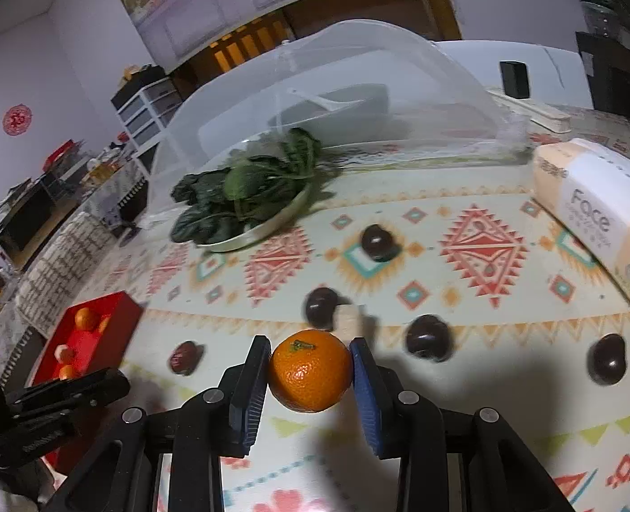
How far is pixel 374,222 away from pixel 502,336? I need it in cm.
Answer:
15.5
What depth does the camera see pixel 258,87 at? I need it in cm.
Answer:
42.2
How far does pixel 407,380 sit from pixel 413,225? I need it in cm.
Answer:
13.9
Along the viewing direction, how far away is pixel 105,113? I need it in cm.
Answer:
142.1
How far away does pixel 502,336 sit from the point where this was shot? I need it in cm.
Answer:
13.3
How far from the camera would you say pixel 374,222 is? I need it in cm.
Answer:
25.3
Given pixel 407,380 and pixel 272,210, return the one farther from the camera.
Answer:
pixel 272,210
